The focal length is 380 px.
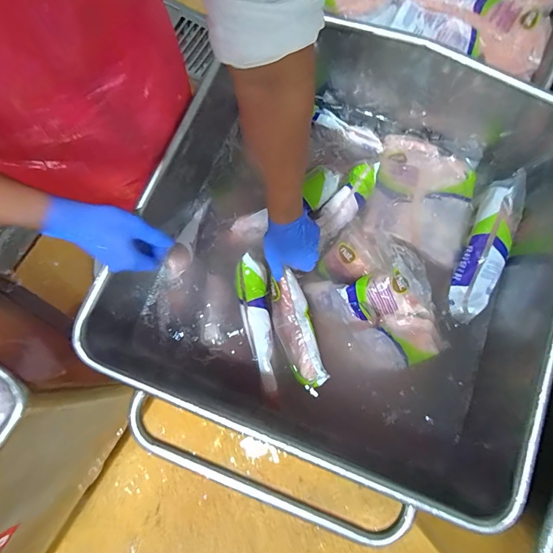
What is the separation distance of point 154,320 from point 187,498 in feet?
2.245

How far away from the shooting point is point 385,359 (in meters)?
0.762

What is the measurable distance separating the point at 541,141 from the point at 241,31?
0.691m

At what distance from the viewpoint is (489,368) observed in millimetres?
700

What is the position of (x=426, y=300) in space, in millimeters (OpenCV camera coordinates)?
(297, 46, 735)

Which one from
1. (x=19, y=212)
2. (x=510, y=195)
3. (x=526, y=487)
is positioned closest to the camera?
(x=19, y=212)

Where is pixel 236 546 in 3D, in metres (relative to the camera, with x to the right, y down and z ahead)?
(-0.108, 0.762, 1.122)

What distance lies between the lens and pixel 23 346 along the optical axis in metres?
0.878

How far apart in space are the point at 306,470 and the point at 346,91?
104.4 cm

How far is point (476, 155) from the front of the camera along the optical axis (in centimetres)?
79.5

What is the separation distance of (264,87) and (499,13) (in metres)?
0.659

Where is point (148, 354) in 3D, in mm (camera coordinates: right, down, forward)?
(-237, 145, 726)

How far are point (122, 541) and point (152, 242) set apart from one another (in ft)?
3.371

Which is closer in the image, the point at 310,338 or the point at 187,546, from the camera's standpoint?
the point at 310,338

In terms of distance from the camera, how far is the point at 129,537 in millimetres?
1128

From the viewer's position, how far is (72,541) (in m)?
1.123

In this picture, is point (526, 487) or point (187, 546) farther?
point (187, 546)

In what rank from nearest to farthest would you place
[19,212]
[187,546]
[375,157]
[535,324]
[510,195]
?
[19,212] → [535,324] → [510,195] → [375,157] → [187,546]

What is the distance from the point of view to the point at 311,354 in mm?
710

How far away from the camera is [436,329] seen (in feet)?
2.453

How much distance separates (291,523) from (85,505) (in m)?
0.594

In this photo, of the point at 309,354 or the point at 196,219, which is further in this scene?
the point at 196,219

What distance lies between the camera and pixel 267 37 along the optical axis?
292 mm
